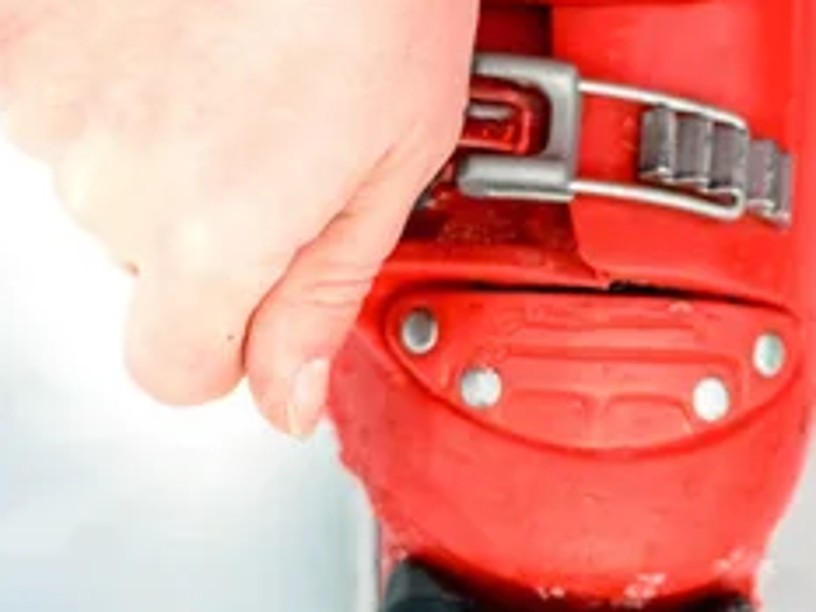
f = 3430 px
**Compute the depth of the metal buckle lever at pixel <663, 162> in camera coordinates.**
about 86.9cm

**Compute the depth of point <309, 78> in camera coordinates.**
about 71.2cm

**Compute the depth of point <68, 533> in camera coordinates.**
about 105.4cm

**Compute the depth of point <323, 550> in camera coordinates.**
about 105.9cm

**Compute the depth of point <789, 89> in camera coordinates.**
about 91.1cm

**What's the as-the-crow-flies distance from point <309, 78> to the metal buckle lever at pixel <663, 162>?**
about 17.5cm

